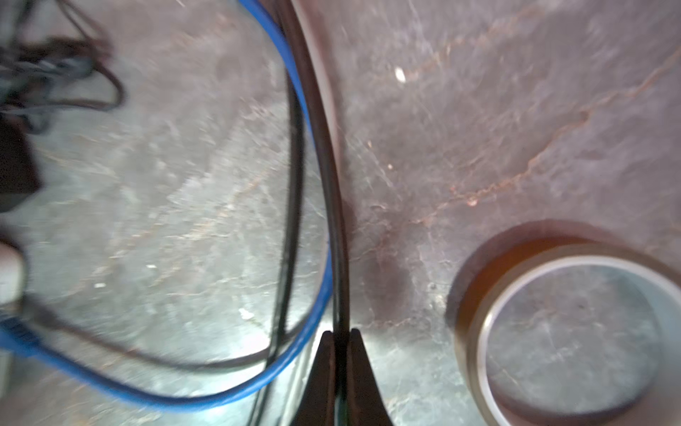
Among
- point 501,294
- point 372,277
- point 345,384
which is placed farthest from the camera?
point 372,277

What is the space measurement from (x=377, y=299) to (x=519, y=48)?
125 mm

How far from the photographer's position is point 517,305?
0.110 metres

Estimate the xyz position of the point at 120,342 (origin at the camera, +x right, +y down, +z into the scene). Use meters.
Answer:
(-0.131, 0.077, 0.145)

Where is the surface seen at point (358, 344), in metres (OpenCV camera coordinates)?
(0.007, 0.043, 0.080)

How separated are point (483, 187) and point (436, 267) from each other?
0.135 ft

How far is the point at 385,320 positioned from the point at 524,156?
96 millimetres

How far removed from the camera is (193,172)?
0.131m

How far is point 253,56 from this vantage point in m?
0.122

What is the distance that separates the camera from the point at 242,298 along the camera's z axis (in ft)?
0.430

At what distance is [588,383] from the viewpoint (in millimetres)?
108

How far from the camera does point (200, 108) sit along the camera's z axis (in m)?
0.128

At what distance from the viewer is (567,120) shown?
0.341 ft

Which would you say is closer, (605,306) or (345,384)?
(345,384)

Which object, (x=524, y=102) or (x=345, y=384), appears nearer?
(x=345, y=384)

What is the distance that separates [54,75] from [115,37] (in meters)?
0.038

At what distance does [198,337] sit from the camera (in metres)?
0.136
